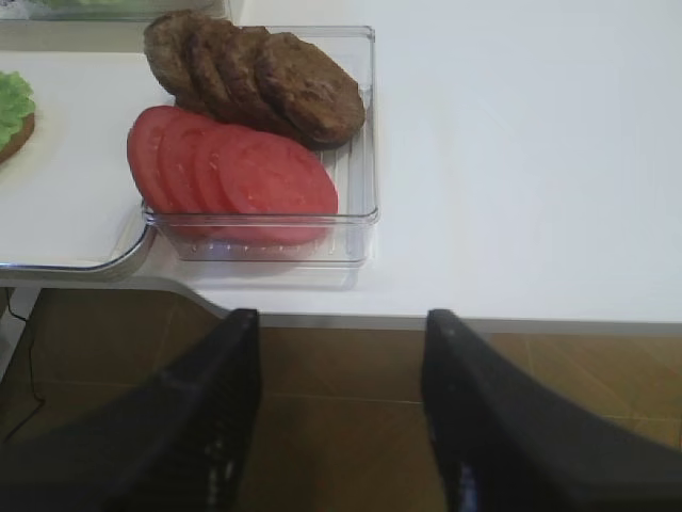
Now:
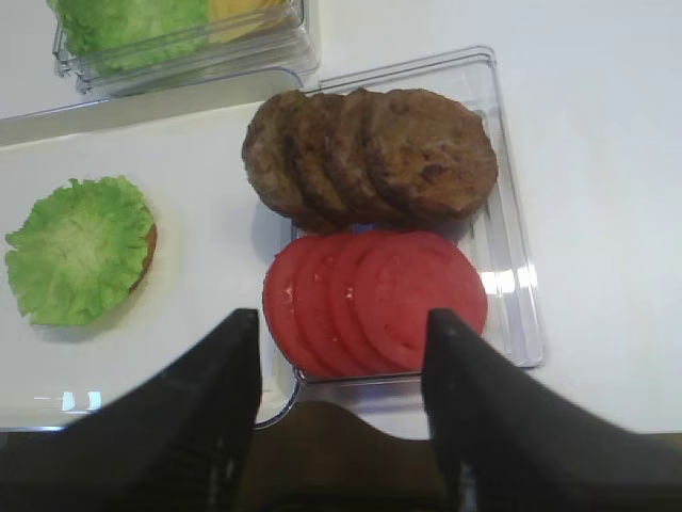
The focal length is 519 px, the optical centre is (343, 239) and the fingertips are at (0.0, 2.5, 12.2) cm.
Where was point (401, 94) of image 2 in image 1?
[295, 38]
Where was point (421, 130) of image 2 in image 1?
[307, 68]
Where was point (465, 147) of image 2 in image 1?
[341, 95]
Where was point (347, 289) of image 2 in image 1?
[213, 154]
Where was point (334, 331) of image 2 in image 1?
[191, 181]
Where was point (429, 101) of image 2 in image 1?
[318, 55]
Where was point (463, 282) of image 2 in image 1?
[320, 188]
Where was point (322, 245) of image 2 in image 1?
[197, 120]
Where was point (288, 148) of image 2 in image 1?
[188, 42]
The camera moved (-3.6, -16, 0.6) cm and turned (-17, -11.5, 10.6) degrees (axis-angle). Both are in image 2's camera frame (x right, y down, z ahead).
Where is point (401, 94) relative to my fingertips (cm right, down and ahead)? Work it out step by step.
Same point in image 1: (295, 38)
Lens distortion: small
With the camera's turn undone = (295, 38) rotated by (17, 11.5, -10.6) degrees = (342, -161)
Parallax in y = -161 − 94 = -255 px
Pixels from centre = -161 − 239 = -400 px
Depth = (focal length × move down − pixels from centre × move ahead) ÷ parallax = (519 × (-16) − (-400) × 0.6) ÷ (-255) = (-8304 − (-240)) ÷ (-255) = -8064 ÷ (-255) = 31.6 cm
Right of the camera = (x − centre x) × depth ÷ focal length = (401 − 343) × 31.6 ÷ 519 = 3.5 cm
Down from the camera = (y − centre y) × depth ÷ focal length = (94 − 239) × 31.6 ÷ 519 = -8.8 cm
Offset = (right, down, depth) − fingertips = (3.5, -8.8, 31.6) − (0.0, 2.5, 12.2) = (3.5, -11.3, 19.4) cm
Between the fingers? no
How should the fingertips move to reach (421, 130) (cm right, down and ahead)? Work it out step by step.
Same point in image 1: (307, 68)
Lens distortion: small
With the camera's turn undone = (307, 68) rotated by (17, 11.5, -10.6) degrees = (363, -126)
Parallax in y = -126 − 130 = -256 px
Pixels from centre = -126 − 239 = -365 px
Depth = (focal length × move down − pixels from centre × move ahead) ÷ parallax = (519 × (-16) − (-365) × 0.6) ÷ (-256) = (-8304 − (-219)) ÷ (-256) = -8085 ÷ (-256) = 31.6 cm
Right of the camera = (x − centre x) × depth ÷ focal length = (421 − 343) × 31.6 ÷ 519 = 4.7 cm
Down from the camera = (y − centre y) × depth ÷ focal length = (130 − 239) × 31.6 ÷ 519 = -6.6 cm
Offset = (right, down, depth) − fingertips = (4.7, -6.6, 31.6) − (0.0, 2.5, 12.2) = (4.7, -9.1, 19.4) cm
Between the fingers? no
